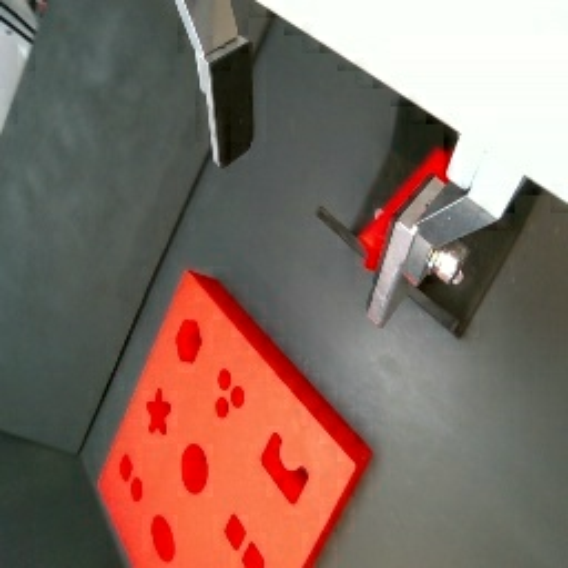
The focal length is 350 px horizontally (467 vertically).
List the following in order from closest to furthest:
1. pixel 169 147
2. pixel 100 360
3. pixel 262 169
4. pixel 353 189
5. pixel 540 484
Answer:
pixel 540 484, pixel 353 189, pixel 262 169, pixel 169 147, pixel 100 360

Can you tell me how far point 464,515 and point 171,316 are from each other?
305 mm

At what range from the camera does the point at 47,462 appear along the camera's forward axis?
0.49 metres

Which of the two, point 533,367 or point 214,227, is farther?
point 214,227

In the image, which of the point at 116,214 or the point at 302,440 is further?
the point at 116,214

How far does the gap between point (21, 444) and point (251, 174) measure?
43.3cm

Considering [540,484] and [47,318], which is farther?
[47,318]

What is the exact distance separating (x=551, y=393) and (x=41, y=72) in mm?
542

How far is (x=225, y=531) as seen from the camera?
1.040 ft

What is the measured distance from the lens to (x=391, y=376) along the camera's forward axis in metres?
0.31

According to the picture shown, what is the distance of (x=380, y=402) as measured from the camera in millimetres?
308

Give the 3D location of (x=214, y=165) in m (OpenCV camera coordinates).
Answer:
(-0.081, -0.116, 0.443)

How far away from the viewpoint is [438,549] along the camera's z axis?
0.27 metres

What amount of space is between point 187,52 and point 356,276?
28.0 cm

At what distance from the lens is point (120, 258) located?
45.5 cm

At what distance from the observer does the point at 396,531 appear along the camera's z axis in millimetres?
290

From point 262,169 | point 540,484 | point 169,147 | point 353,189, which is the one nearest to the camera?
point 540,484

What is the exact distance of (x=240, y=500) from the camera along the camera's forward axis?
0.31 meters

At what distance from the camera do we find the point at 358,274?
33.2cm

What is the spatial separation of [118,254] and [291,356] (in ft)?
0.84

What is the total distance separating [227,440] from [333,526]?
0.11 m

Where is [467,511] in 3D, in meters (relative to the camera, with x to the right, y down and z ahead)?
(0.147, 0.131, 0.266)

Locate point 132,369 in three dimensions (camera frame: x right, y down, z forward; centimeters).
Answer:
(-20.1, 8.6, 47.9)
